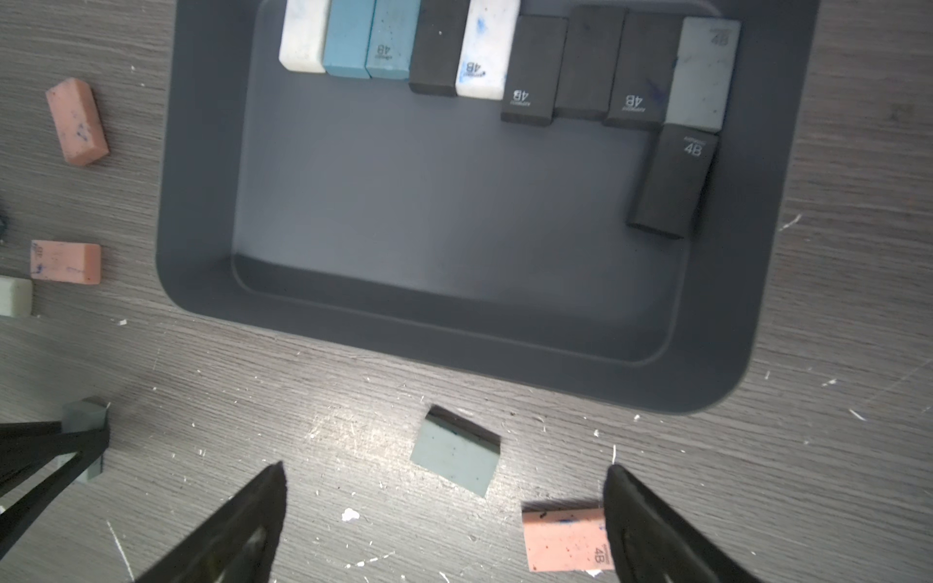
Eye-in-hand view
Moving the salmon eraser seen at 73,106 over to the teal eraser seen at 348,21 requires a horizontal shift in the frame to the right.
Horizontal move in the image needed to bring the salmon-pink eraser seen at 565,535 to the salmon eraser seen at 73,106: left.
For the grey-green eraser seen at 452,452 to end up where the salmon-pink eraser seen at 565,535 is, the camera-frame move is 58 mm to the right, 36 mm down and 9 mm back.
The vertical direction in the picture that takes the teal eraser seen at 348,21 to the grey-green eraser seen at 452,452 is down.
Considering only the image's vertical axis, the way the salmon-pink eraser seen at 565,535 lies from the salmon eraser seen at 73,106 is down.
